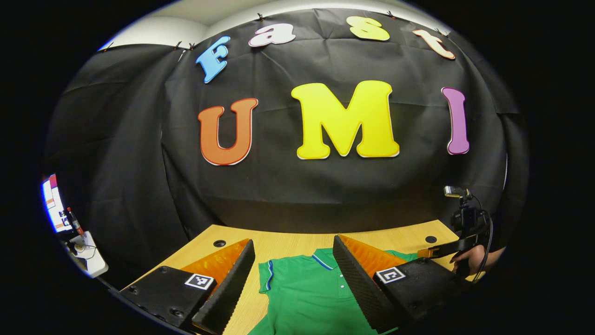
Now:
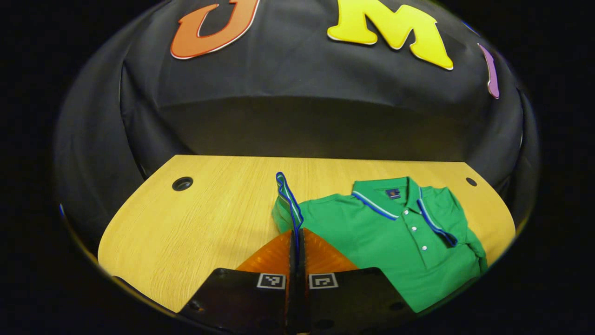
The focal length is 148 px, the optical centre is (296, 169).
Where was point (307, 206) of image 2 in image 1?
[284, 259]
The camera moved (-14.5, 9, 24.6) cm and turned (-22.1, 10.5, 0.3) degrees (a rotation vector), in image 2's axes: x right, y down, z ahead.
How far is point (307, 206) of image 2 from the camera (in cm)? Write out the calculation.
Same point in image 1: (284, 259)
Lens distortion: too large to triangulate
Depth ≈ 26.7 cm
